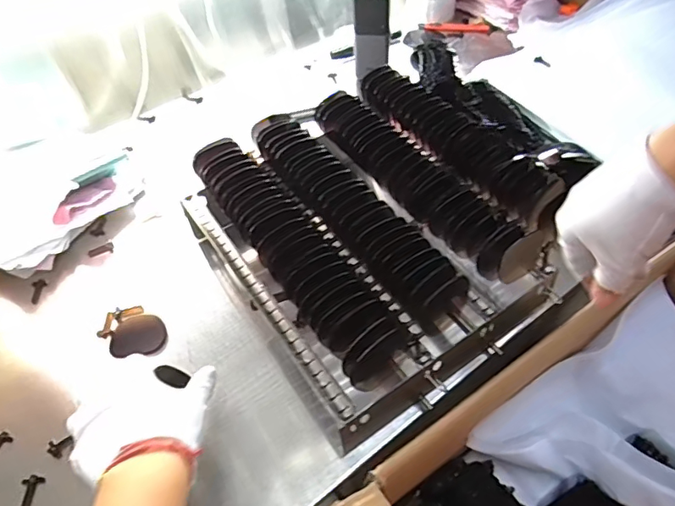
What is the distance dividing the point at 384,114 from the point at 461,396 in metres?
0.313

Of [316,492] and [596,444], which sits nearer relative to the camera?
[316,492]

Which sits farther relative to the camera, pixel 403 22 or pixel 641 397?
pixel 403 22

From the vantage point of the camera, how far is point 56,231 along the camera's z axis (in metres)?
0.578

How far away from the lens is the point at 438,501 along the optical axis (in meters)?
0.463

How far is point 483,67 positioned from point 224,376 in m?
0.634

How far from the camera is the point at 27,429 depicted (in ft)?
1.475

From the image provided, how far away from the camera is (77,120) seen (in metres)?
0.763

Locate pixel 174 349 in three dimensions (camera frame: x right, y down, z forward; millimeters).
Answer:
(-157, 92, 487)

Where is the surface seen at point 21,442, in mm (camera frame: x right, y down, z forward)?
(-271, 163, 443)

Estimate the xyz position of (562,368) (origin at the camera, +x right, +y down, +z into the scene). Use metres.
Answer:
(0.254, 0.130, 0.548)

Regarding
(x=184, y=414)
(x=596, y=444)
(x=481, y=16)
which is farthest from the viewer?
(x=481, y=16)

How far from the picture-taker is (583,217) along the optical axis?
12.68 inches

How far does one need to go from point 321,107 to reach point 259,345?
0.276 meters

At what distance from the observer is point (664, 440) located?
0.488m

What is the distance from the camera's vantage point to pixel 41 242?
568mm

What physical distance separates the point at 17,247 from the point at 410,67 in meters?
0.619

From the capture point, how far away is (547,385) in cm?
55.3

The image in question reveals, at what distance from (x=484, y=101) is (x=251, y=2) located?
1.582 ft

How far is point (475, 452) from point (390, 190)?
27.5cm

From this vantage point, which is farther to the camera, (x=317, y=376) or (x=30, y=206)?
(x=30, y=206)

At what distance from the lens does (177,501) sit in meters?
0.302

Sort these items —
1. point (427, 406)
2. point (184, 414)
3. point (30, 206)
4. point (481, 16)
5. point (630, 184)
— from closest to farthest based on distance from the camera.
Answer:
point (630, 184) → point (184, 414) → point (427, 406) → point (30, 206) → point (481, 16)
